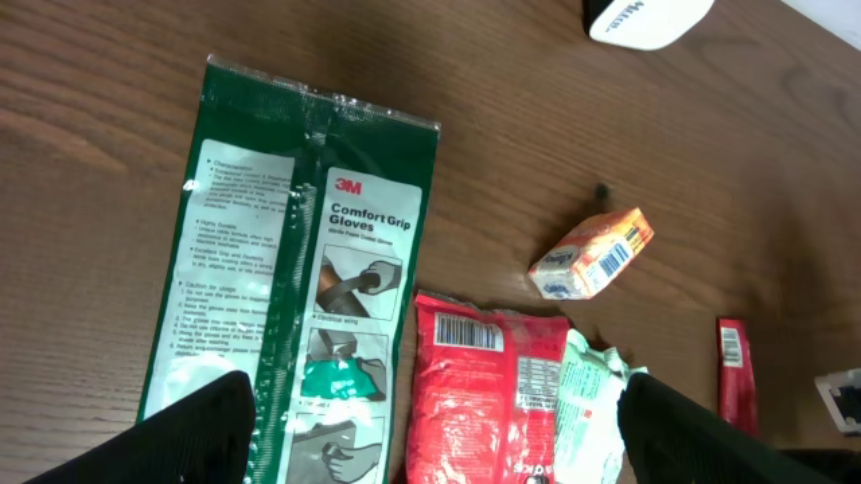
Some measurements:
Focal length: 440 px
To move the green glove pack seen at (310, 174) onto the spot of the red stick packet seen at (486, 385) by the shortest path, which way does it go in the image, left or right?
right
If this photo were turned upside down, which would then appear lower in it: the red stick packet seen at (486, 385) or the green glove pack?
the green glove pack
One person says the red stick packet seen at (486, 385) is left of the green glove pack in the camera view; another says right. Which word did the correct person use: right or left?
right
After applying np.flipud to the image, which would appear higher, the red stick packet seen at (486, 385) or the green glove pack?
the red stick packet
